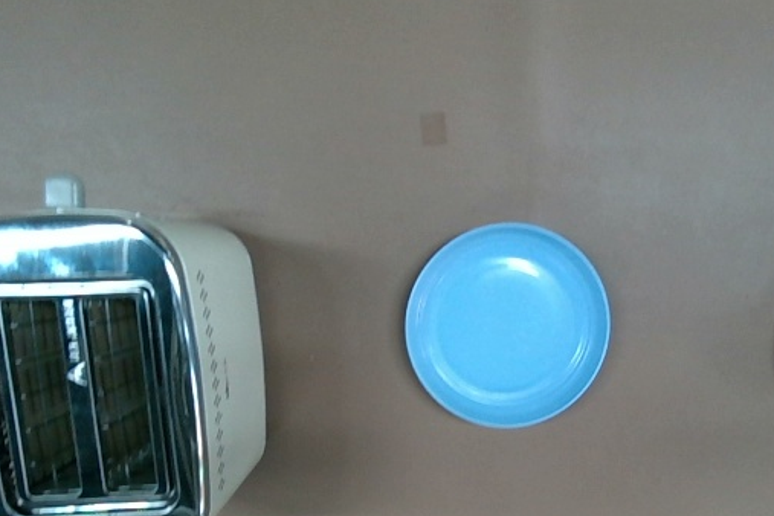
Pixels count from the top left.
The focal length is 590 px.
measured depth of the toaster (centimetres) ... 42.5
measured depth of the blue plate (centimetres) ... 58.8
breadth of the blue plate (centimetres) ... 19.8
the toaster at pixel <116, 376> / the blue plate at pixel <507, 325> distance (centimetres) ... 34.0
